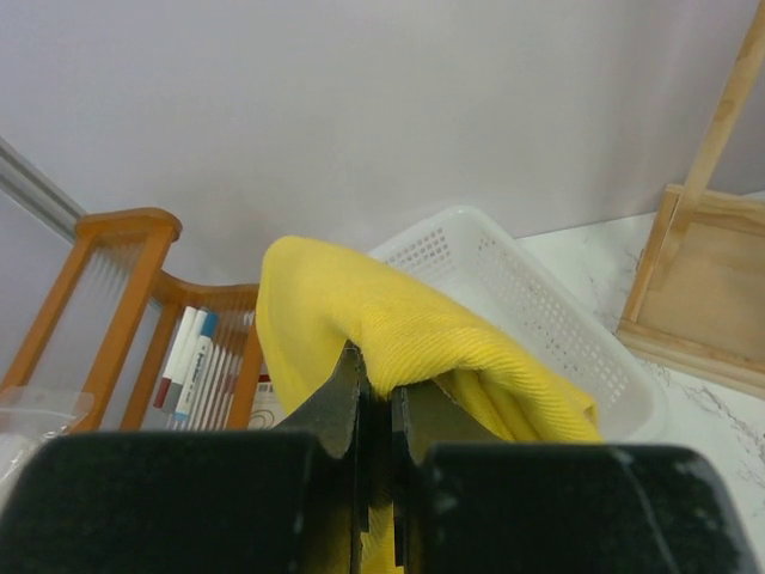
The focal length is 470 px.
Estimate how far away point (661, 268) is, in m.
0.556
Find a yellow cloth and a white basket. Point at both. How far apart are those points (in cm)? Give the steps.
Yellow cloth: pixel (325, 295), depth ≈ 14.5 cm
White basket: pixel (458, 251), depth ≈ 64.4 cm
Difference across the image ≈ 12.6 cm
Depth difference = 64.4 - 14.5 = 49.9 cm
Total distance = sqrt(difference across the image^2 + depth difference^2) = sqrt(12.6^2 + 49.9^2) = 51.5 cm
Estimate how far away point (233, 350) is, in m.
0.515
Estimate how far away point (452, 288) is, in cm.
66.4
